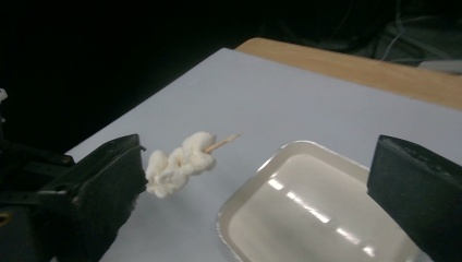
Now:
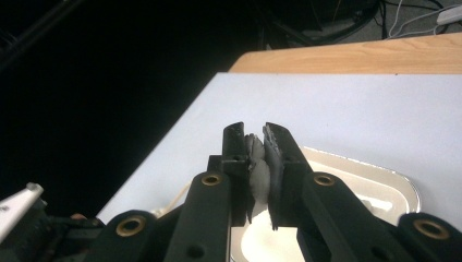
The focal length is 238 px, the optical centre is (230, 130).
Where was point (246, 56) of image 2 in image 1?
[255, 40]
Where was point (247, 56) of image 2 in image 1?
[257, 41]
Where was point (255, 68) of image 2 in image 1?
[264, 54]
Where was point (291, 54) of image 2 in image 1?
[304, 51]
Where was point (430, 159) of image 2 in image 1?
hidden
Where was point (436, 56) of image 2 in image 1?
[447, 92]
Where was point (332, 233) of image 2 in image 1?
on the gripper
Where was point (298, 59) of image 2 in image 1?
[310, 58]
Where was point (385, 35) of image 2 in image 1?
hidden
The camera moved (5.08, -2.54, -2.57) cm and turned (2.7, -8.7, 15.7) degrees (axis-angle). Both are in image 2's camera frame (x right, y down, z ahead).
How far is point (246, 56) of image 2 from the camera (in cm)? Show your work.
Match in image 1: (255, 40)
Lens distortion: small
With the camera's turn undone = (255, 40) rotated by (-2.7, 8.7, -15.7) degrees = (267, 43)
Parallax in x = 267 - 246 = 21 px
Pixels from centre = 267 - 230 = 37 px
Depth = (focal length * move right - pixels from centre * move ahead) / parallax = (238 * 5.08 - 37 * (-2.57)) / 21 = (1209.04 - (-95.09)) / 21 = 1304.13 / 21 = 62.1 cm
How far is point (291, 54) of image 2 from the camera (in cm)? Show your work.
Match in image 1: (304, 51)
Lens distortion: small
With the camera's turn undone = (304, 51) rotated by (-2.7, 8.7, -15.7) degrees = (320, 37)
Parallax in x = 320 - 291 = 29 px
Pixels from centre = 320 - 230 = 90 px
Depth = (focal length * move right - pixels from centre * move ahead) / parallax = (238 * 5.08 - 90 * (-2.57)) / 29 = (1209.04 - (-231.3)) / 29 = 1440.34 / 29 = 49.7 cm
